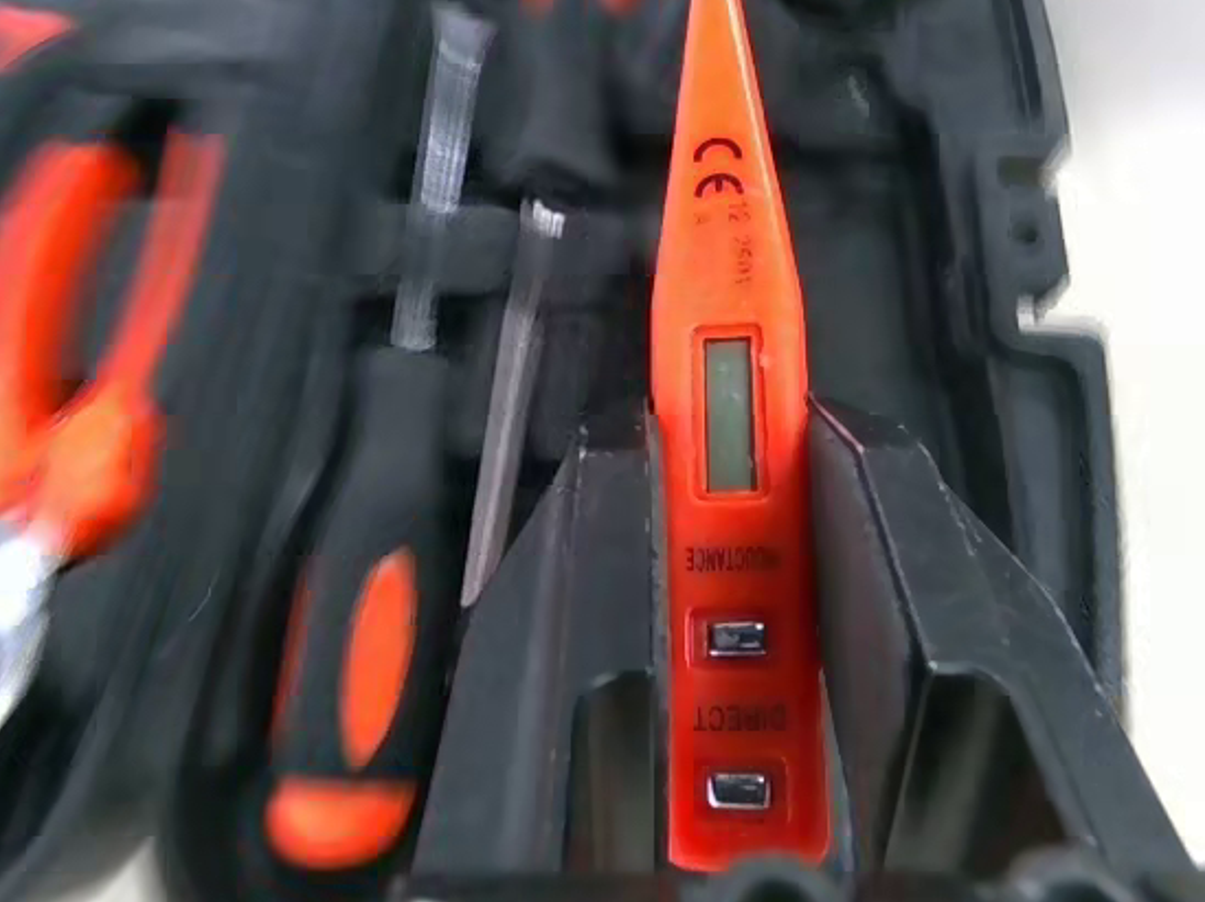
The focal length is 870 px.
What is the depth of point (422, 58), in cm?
18.3
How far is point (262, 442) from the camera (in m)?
0.14
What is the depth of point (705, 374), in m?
0.09
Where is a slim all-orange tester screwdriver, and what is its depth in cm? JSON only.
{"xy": [749, 791], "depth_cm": 8.6}
